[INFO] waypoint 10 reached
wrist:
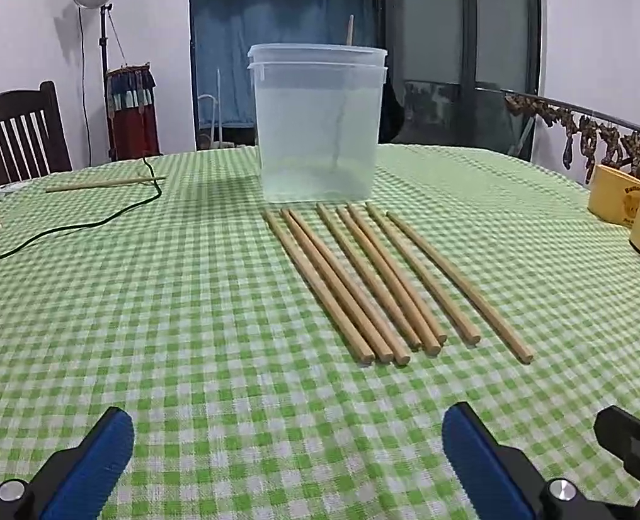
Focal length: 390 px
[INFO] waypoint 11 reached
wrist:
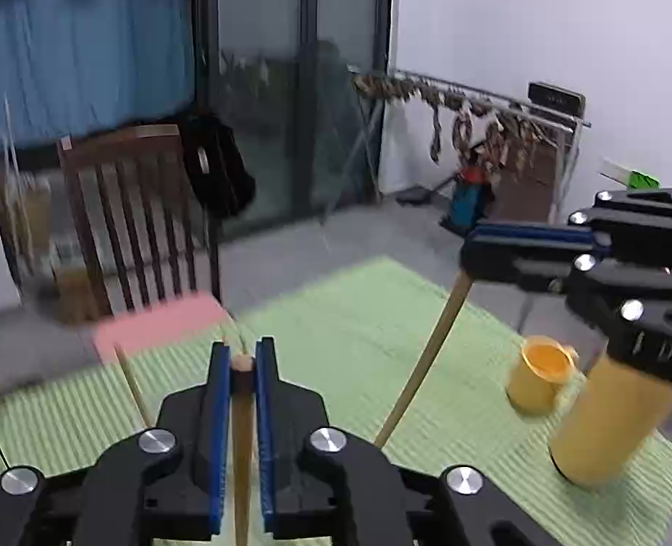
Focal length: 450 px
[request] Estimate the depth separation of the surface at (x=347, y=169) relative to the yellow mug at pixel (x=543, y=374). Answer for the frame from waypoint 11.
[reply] 214.7 centimetres more distance.
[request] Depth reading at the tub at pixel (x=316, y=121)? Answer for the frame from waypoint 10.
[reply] The camera is 40.0 centimetres from the tub at pixel (x=316, y=121).
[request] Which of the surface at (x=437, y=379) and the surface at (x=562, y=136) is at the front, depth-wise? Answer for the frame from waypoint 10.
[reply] Going with the surface at (x=437, y=379).
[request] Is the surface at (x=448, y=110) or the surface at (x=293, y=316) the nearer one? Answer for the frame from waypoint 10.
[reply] The surface at (x=293, y=316) is closest.
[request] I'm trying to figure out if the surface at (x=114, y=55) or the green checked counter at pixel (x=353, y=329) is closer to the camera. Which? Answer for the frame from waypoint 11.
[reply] It's the green checked counter at pixel (x=353, y=329).
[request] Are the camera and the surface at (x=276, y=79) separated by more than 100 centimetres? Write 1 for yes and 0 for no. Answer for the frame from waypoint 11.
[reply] 1
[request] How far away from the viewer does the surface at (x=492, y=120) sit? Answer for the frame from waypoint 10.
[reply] It's roughly 246.0 centimetres from the lens.
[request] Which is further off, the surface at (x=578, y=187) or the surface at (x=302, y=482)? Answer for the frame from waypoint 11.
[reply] The more distant is the surface at (x=578, y=187).
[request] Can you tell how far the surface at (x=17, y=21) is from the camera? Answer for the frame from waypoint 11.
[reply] The camera is 191.8 centimetres from the surface at (x=17, y=21).
